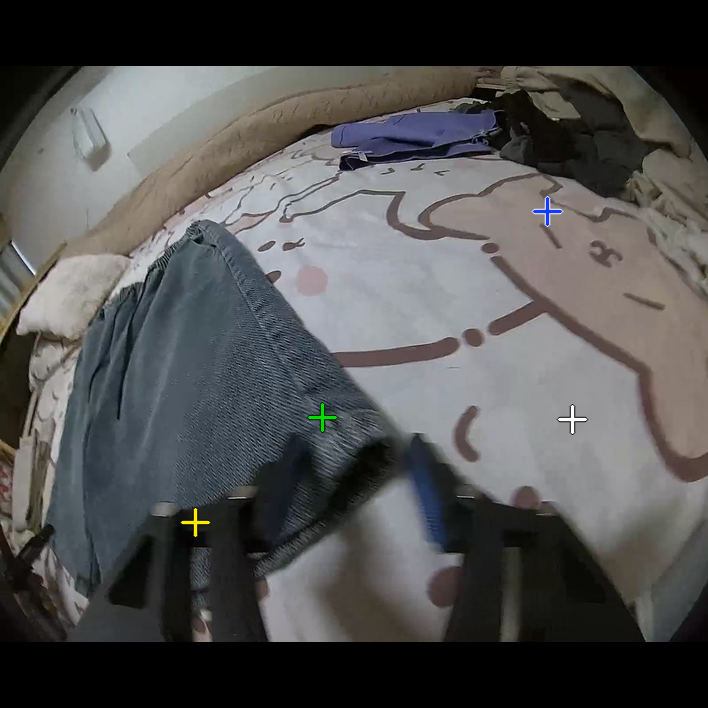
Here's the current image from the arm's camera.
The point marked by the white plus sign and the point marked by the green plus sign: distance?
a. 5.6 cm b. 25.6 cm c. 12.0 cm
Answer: c
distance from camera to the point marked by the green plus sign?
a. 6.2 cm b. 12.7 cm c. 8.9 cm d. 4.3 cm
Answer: b
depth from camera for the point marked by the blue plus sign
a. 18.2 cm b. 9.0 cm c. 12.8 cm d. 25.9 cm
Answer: a
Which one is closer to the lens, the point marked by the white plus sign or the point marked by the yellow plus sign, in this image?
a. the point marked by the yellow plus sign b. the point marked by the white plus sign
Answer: a
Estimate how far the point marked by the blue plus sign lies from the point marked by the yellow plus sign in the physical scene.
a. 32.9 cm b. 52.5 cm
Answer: a
